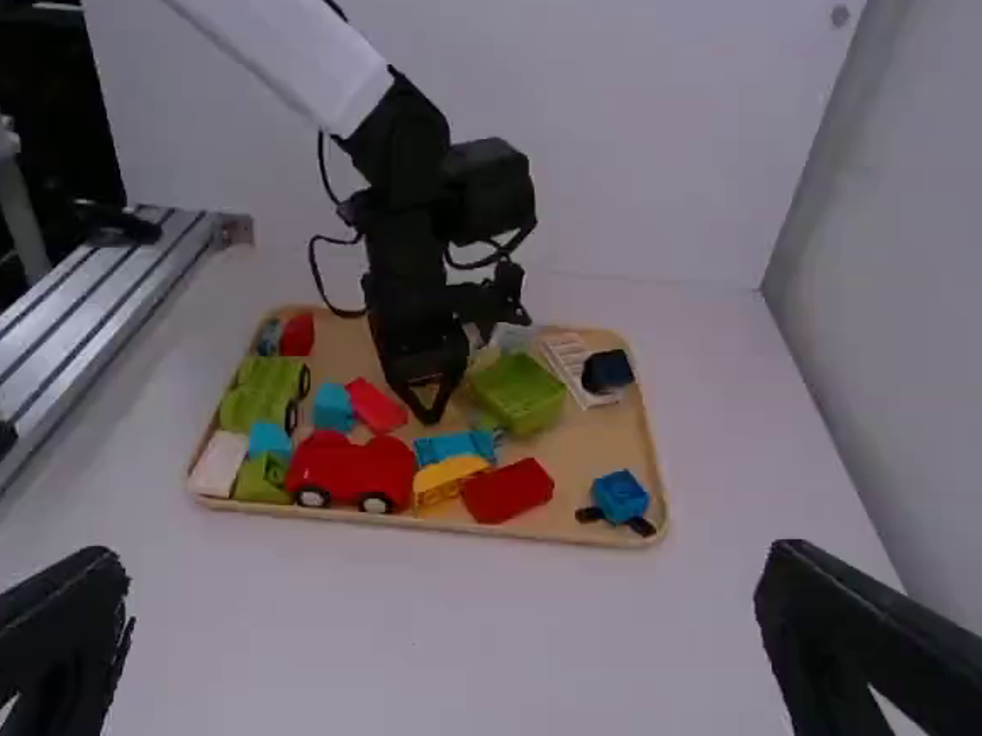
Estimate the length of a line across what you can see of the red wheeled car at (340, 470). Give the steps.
Actual size ≈ 9.3 cm
Endpoints: (290, 465), (412, 478)
Apparent size = sqrt((412 - 290)^2 + (478 - 465)^2) = 123 px
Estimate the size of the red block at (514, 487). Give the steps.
Actual size ≈ 6.7 cm
Endpoints: (469, 508), (546, 473)
Apparent size = sqrt((546 - 469)^2 + (508 - 473)^2) = 85 px
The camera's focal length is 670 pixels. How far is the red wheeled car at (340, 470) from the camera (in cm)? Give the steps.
Depth = focal length * actual size / apparent size = 670 * 9.3 / 123 = 50.7 cm
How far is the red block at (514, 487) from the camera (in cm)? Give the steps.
Depth = focal length * actual size / apparent size = 670 * 6.7 / 85 = 52.8 cm
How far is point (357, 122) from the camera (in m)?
0.39
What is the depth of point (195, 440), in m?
0.56
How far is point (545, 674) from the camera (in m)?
0.42
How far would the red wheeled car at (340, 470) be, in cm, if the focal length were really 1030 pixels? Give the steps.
Depth = focal length * actual size / apparent size = 1030 * 9.3 / 123 = 77.9 cm
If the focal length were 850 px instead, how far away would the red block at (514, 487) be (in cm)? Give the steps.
Depth = focal length * actual size / apparent size = 850 * 6.7 / 85 = 67.0 cm
